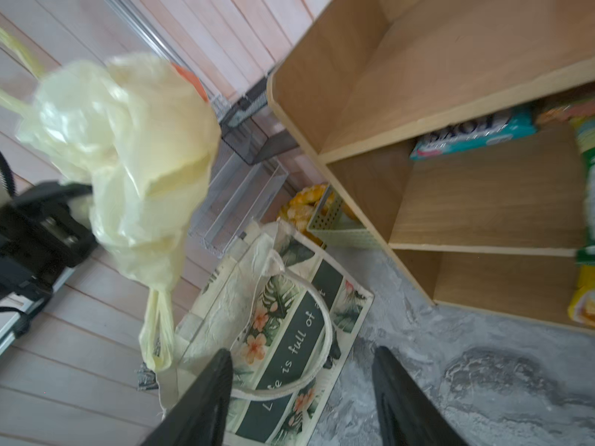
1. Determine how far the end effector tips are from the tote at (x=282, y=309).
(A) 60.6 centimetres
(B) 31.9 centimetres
B
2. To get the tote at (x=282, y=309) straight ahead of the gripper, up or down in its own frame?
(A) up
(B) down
B
